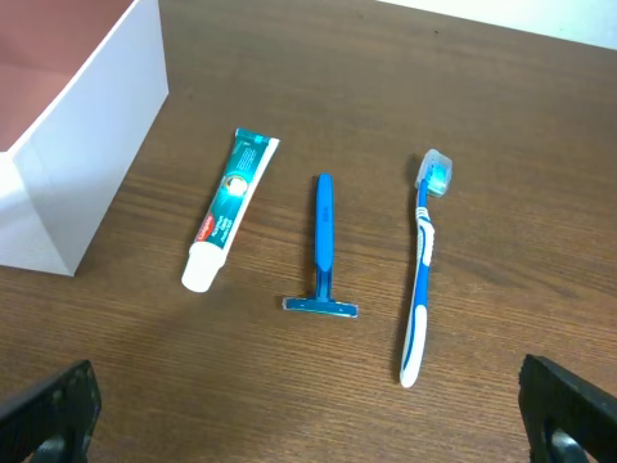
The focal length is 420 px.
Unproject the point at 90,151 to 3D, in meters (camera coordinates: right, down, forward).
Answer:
(-0.121, -0.045, 0.228)

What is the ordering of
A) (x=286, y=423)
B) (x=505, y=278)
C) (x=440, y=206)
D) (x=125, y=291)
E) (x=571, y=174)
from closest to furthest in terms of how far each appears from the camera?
(x=286, y=423), (x=125, y=291), (x=505, y=278), (x=440, y=206), (x=571, y=174)

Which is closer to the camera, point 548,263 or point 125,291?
point 125,291

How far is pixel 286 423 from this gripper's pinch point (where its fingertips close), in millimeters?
125

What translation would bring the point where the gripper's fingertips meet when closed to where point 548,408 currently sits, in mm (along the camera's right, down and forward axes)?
(51, 1, -10)

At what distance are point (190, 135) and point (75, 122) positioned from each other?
0.404ft

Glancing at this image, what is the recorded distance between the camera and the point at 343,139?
1.144 ft

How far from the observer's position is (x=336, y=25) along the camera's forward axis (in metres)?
0.475

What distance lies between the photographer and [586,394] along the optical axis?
0.075 metres

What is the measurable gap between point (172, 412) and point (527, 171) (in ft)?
1.081

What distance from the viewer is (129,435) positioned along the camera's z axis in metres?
0.191

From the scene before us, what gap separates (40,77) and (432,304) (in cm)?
35.9

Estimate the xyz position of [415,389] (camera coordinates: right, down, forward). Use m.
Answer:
(0.058, 0.085, 0.226)

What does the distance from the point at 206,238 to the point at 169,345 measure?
0.065m

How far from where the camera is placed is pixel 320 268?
0.251 metres

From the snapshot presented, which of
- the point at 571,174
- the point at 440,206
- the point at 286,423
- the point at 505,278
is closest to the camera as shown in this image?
the point at 286,423

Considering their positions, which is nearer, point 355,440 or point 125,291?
point 355,440

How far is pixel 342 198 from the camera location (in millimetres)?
305

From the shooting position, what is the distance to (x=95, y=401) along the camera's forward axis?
95mm

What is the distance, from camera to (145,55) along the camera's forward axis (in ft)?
0.932

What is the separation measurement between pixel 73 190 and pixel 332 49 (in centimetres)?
31.8

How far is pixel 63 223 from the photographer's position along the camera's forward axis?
21.4cm

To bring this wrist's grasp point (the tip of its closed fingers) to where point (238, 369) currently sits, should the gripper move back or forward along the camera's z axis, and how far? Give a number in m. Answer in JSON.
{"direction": "forward", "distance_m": 0.123}

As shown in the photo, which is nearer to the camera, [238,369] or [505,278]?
[238,369]

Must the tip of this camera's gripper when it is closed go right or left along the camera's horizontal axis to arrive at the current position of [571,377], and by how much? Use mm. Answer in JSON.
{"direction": "right", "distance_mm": 54}

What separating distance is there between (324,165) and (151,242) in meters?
0.142

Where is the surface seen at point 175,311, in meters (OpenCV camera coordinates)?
(-0.075, 0.045, 0.232)
